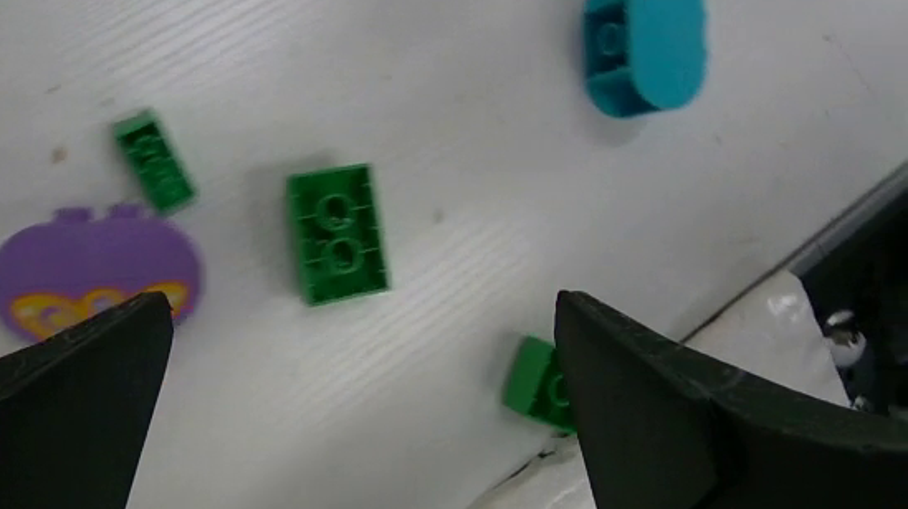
- Suppose a robot labels objects in order along a horizontal pass, and the small green lego seen at x=333, y=205 gets an earlier label than the purple rounded lego seen at x=60, y=271. Did it start at the right or left?
- right
- Judged from the camera's view, is the sentence 'the purple rounded lego seen at x=60, y=271 is not on the gripper's left' true or false?
- false
- In a mirrored copy of this image, which would be further left, the green brick seen at x=535, y=392 or the small green lego seen at x=333, y=205?
- the green brick
